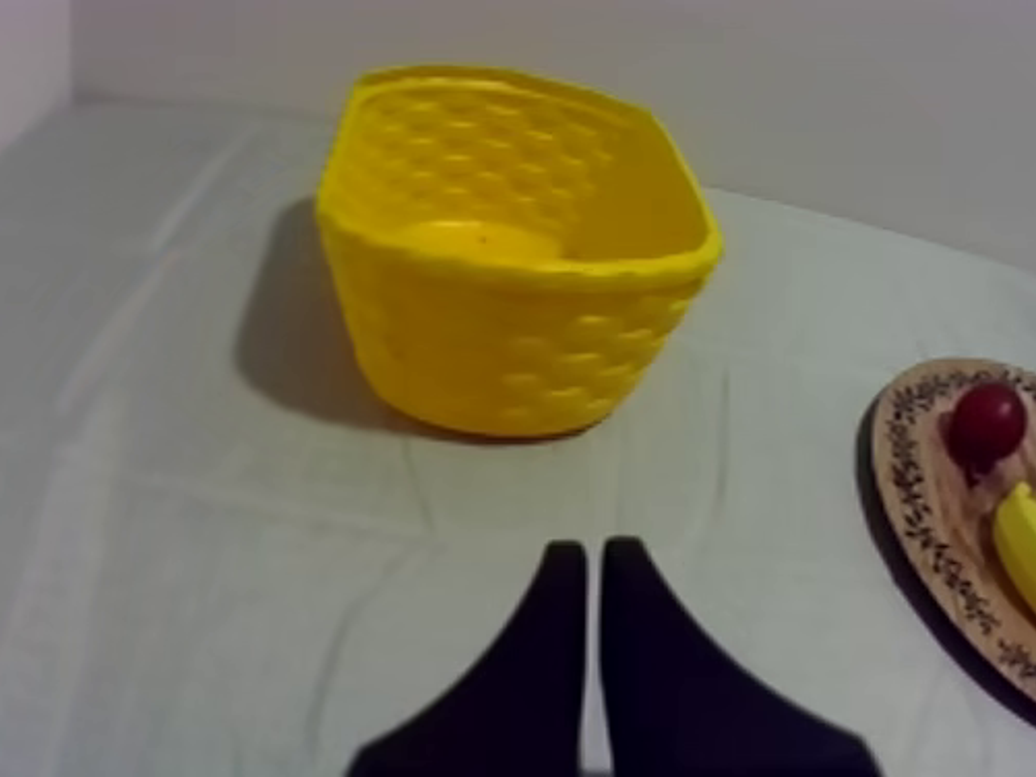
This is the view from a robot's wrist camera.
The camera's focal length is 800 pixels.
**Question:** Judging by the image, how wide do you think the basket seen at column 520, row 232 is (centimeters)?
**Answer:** 17.0 cm or so.

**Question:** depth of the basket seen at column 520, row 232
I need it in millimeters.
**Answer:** 544 mm, roughly.

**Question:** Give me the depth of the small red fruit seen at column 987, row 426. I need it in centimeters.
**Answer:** 45.0 cm.

